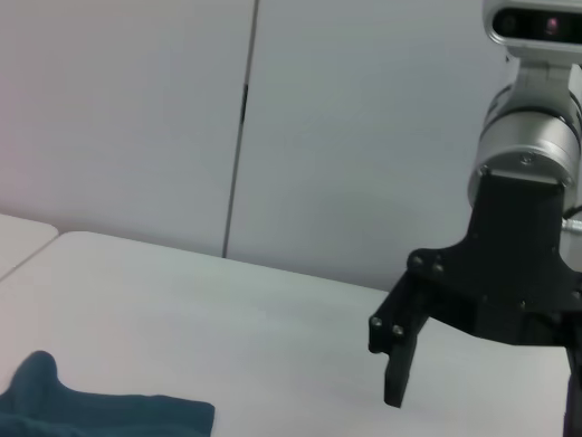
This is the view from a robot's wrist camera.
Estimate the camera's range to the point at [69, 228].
approx. 83 centimetres
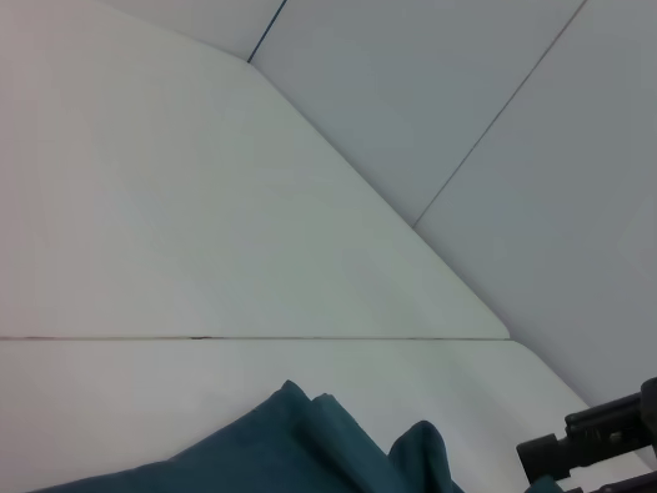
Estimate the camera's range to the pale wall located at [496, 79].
approx. 88 centimetres
